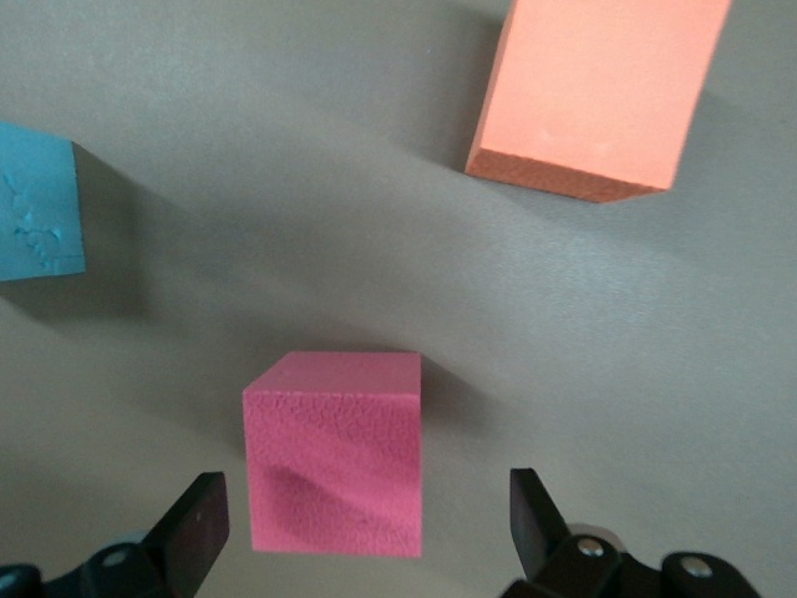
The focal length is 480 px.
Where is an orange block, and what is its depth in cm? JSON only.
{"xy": [595, 81], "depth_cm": 14.2}
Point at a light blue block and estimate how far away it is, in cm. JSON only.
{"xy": [40, 211], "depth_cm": 19.4}
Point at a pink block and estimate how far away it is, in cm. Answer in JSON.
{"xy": [330, 417], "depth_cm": 15.8}
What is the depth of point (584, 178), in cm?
15.9
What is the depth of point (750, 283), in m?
0.203
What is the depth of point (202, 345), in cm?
22.0
